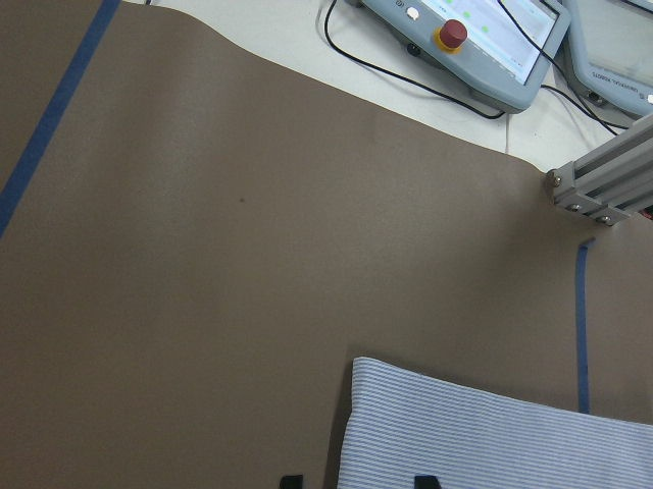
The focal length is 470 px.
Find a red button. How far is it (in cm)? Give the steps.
Location: (452, 33)
Opposite edges: (443, 43), (462, 23)
Apparent size = sqrt((462 - 443)^2 + (43 - 23)^2) = 28 px
True size ≈ 3.0 cm
Distance from the camera = focal length * true size / apparent size = 470 * 3.0 / 28 = 50.4 cm
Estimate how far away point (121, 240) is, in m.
0.27
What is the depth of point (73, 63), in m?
0.29
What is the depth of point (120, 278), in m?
0.26
